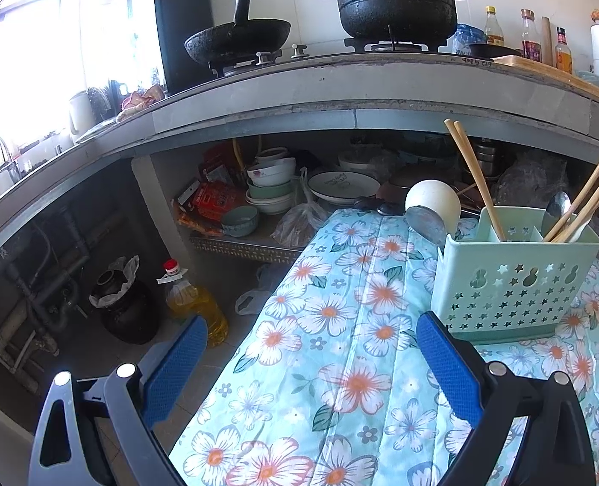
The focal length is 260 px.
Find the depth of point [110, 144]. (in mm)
Close to 579 millimeters.
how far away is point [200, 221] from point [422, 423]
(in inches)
29.4 inches or so.
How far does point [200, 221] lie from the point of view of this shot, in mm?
It's roughly 757 millimeters from the lens.
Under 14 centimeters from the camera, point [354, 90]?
No
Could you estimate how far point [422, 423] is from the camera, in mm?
Estimated at 179 millimeters.
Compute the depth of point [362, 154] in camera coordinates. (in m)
About 0.769 meters.
